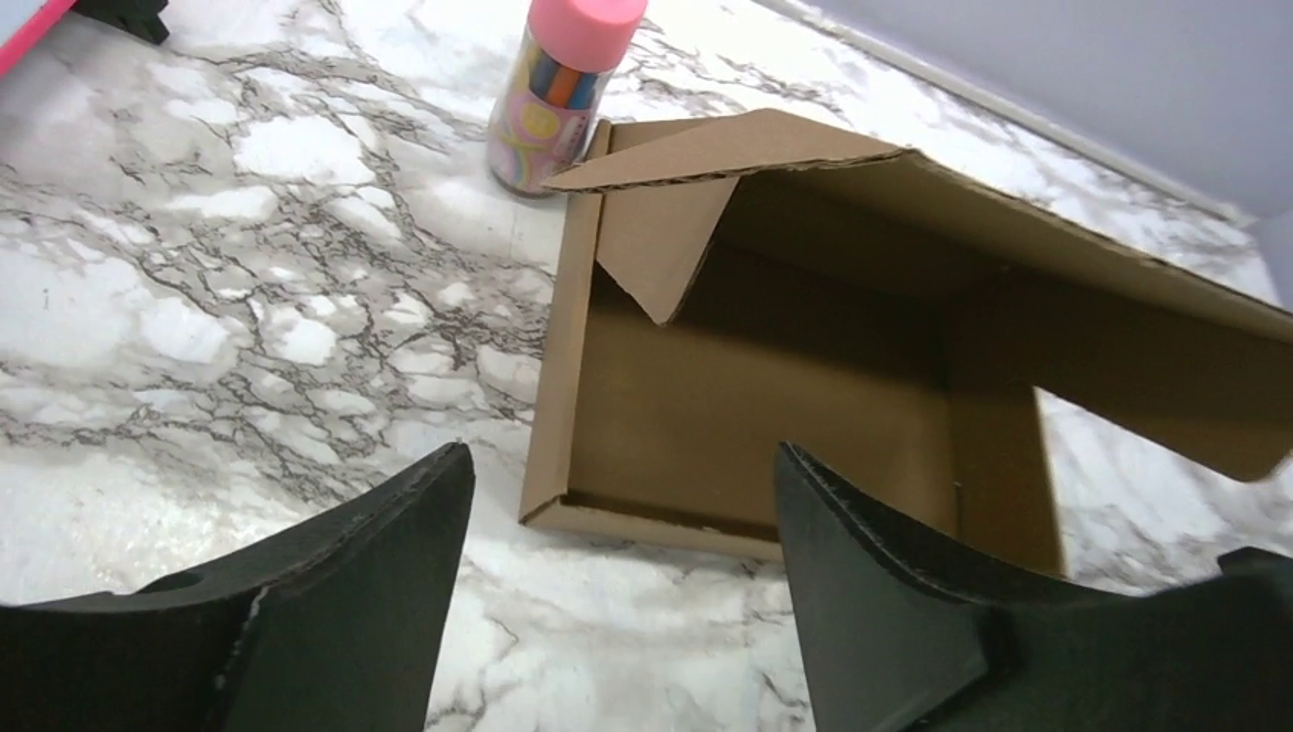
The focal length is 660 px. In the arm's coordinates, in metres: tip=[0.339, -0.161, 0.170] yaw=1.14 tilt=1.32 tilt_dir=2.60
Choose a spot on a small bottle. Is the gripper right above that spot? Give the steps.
Small bottle: pixel (552, 92)
Where the gripper would land: (488, 557)
Gap right in the image ≈ -0.007 m (measured in the arm's xy plane; from this camera angle, the point appears right of the landing spot)
Gap up in the image ≈ 0.182 m
Image right, in the arm's axes = (cos(yaw), sin(yaw)) = (cos(1.14), sin(1.14)) = (0.418, 0.909)
Image up, in the arm's axes = (-sin(yaw), cos(yaw)) = (-0.909, 0.418)
Move = gap right × image right + gap up × image up = -0.007 × (0.418, 0.909) + 0.182 × (-0.909, 0.418) = (-0.168, 0.070) m
Target = tip + move = (0.339, -0.161) + (-0.168, 0.070) = (0.171, -0.091) m
Distance to move = √((-0.168)² + 0.070²) = 0.182 m
Lined up (within 0.02 m)? 0.182 ≥ 0.02, so no
